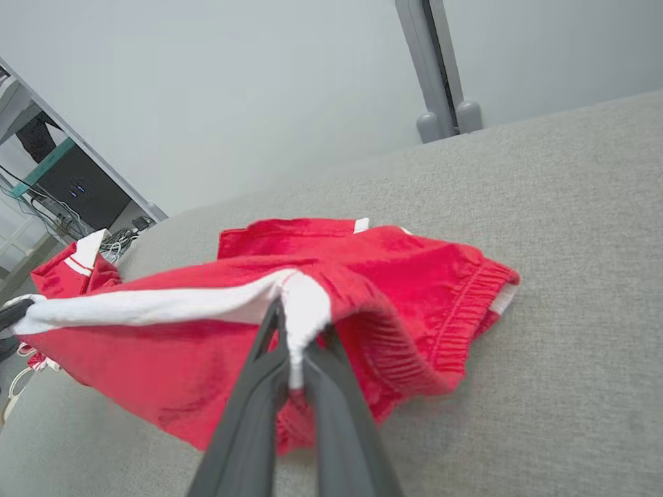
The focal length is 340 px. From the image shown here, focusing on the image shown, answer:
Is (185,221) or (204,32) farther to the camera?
(204,32)

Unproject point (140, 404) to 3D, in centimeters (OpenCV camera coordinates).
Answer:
(-11.3, 9.3, 18.3)

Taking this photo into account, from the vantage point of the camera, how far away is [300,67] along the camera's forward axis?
0.689 m

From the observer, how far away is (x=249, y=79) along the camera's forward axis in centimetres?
73.1

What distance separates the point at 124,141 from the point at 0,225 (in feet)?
6.801

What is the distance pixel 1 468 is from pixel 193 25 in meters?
0.810

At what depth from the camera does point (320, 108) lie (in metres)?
0.742

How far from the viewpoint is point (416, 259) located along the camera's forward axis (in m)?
0.219

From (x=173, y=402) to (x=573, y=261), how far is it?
249 mm

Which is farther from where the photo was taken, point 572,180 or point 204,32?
point 204,32

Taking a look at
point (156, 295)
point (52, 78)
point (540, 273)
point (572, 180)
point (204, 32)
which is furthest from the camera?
point (52, 78)

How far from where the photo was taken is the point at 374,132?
2.470ft

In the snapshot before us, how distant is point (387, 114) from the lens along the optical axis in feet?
2.351

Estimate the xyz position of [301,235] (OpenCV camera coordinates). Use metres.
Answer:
(-0.029, -0.013, 0.326)

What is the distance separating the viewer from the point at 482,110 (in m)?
0.662

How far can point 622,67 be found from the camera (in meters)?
0.560

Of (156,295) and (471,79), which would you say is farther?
(471,79)

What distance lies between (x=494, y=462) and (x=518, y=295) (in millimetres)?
97

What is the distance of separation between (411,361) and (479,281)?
0.083 m

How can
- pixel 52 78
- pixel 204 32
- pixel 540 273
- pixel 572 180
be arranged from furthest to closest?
pixel 52 78, pixel 204 32, pixel 572 180, pixel 540 273

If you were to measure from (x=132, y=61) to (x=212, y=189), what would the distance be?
14.88 inches

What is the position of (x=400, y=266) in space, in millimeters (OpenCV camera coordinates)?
(43, 12, 221)

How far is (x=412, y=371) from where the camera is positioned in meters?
0.146
